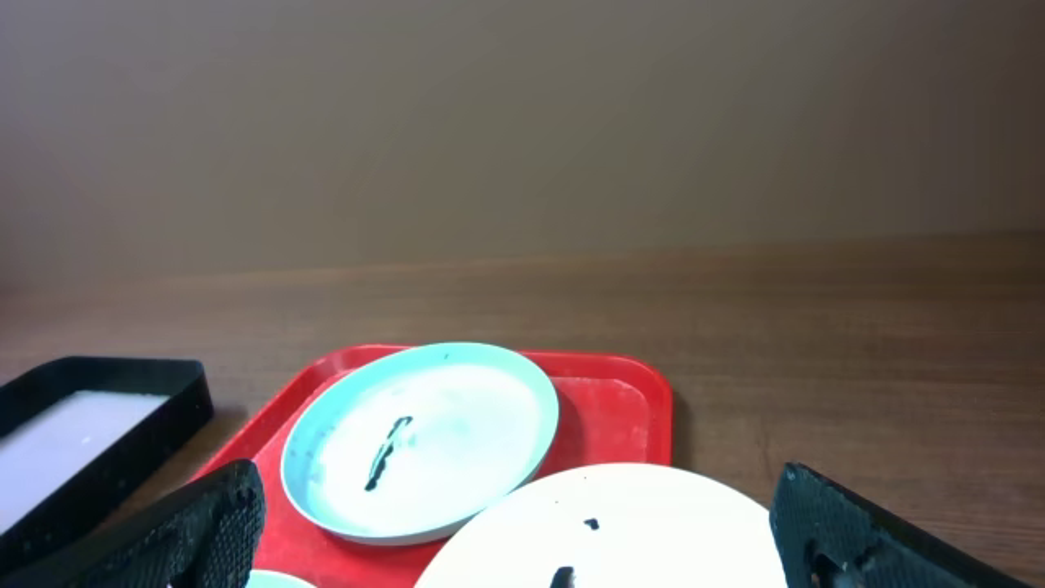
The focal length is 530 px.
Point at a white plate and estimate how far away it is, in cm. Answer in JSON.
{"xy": [422, 438], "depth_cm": 37.5}
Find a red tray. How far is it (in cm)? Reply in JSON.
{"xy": [614, 392], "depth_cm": 39.7}
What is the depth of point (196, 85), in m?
0.60
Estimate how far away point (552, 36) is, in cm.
51.8
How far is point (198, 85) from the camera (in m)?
0.60
